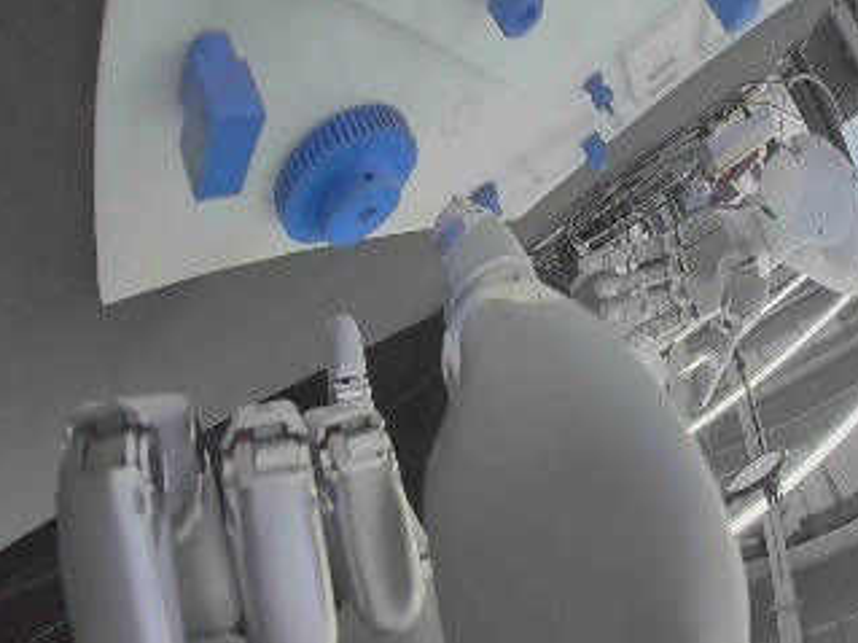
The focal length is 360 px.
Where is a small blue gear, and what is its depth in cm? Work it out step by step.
Location: (342, 181)
Edge pixels: (289, 235), (405, 119)
Size in pixels = √((405 - 289)² + (235 - 119)²) = 164 px
True size ≈ 5.7 cm
Depth = focal length · true size / size in pixels = 360 · 5.7 / 164 = 12.5 cm
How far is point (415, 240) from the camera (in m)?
0.293
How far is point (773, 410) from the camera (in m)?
3.626
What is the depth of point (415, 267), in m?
0.365
